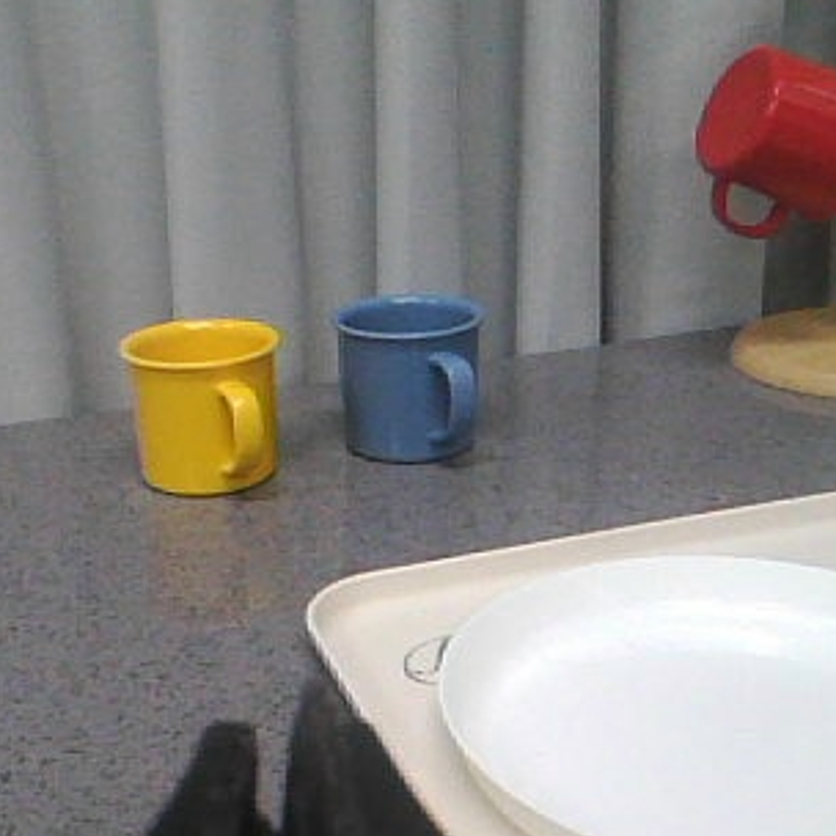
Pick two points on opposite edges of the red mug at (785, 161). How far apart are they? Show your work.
Actual span ≈ 8.8 cm
Opposite edges: (764, 235), (815, 64)
Apparent span = sqrt((815 - 764)^2 + (235 - 64)^2) = 178 px
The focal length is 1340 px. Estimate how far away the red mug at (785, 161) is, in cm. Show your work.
Distance from the camera = focal length * actual span / apparent span = 1340 * 8.8 / 178 = 66.2 cm
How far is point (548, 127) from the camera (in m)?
0.778
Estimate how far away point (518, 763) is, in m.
0.413
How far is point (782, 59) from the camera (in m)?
0.683
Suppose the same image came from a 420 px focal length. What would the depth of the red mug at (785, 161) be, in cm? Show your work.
Distance from the camera = focal length * actual span / apparent span = 420 * 8.8 / 178 = 20.8 cm
